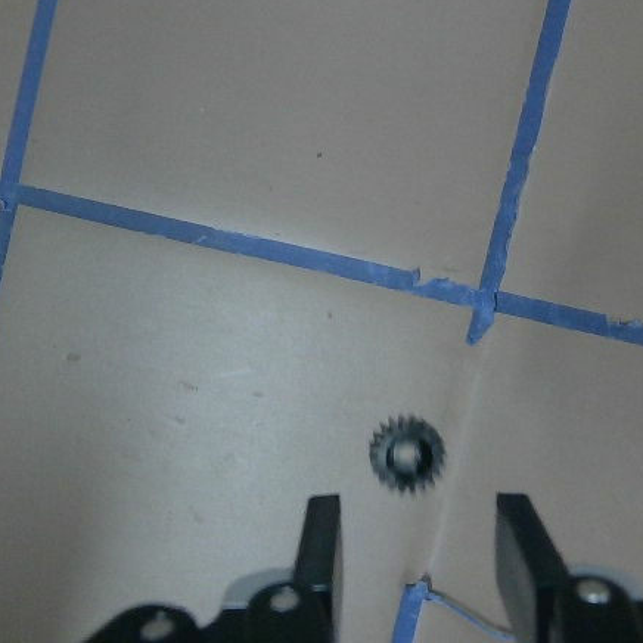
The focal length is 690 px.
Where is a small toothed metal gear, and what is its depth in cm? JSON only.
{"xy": [409, 454], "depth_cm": 32.6}
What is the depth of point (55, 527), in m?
0.34
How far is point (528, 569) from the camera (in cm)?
12.5
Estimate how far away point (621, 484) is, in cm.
31.6
